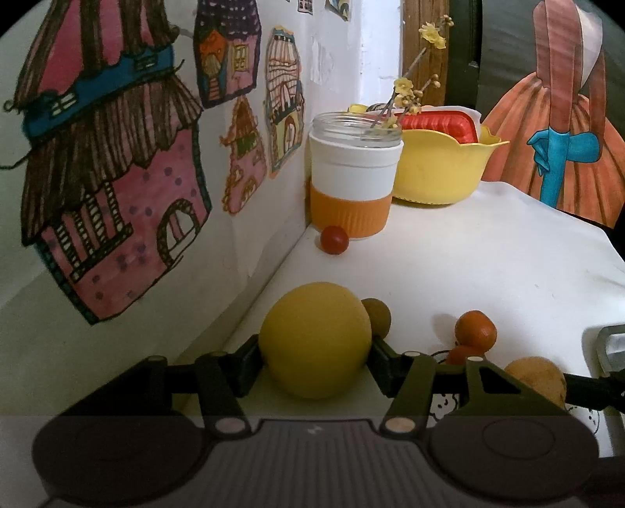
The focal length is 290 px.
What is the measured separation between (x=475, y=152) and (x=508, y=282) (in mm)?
139

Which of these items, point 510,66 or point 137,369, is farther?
point 510,66

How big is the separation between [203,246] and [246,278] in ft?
0.15

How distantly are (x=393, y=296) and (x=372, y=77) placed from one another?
397mm

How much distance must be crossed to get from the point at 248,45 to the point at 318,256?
0.18 meters

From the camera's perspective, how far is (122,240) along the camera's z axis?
8.4 centimetres

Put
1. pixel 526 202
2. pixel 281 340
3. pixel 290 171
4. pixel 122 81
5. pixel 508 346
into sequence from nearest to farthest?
1. pixel 122 81
2. pixel 281 340
3. pixel 508 346
4. pixel 290 171
5. pixel 526 202

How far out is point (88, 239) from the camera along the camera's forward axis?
2.80 inches

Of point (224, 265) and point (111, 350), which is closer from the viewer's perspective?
point (111, 350)

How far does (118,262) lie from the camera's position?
8.4 cm

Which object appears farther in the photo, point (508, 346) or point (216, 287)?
point (508, 346)

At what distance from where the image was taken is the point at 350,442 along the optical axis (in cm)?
5.3

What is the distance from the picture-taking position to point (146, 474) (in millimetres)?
39

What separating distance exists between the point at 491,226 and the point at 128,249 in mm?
363

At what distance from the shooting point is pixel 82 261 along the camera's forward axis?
0.231 ft

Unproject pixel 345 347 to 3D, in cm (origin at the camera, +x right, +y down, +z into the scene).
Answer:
(1.3, 3.3, 12.1)

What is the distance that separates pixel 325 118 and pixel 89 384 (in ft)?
0.85

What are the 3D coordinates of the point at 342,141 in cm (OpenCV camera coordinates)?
(2.3, -10.4, 21.7)

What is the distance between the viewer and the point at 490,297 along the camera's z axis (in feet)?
0.70

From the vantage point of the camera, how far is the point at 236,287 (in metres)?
0.16

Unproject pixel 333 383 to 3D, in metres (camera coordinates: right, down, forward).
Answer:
(0.008, 0.050, 0.122)

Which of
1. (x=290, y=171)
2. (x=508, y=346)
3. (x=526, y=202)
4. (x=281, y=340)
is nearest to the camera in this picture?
(x=281, y=340)

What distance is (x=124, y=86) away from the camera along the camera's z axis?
62 mm
